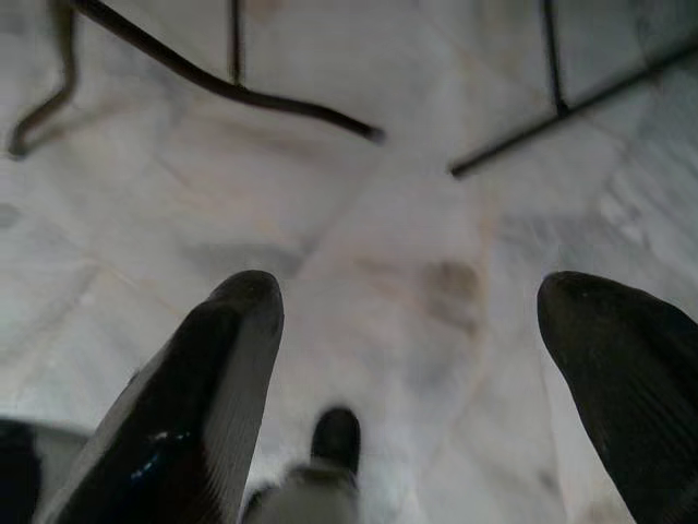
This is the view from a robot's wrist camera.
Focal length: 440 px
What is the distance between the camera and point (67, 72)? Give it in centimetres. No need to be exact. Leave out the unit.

62

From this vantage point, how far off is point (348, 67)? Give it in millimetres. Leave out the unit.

842

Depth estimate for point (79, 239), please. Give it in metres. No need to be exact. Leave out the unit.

0.75

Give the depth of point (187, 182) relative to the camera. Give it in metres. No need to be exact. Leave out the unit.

0.78

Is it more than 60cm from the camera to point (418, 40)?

Yes.

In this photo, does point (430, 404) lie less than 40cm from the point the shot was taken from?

No.

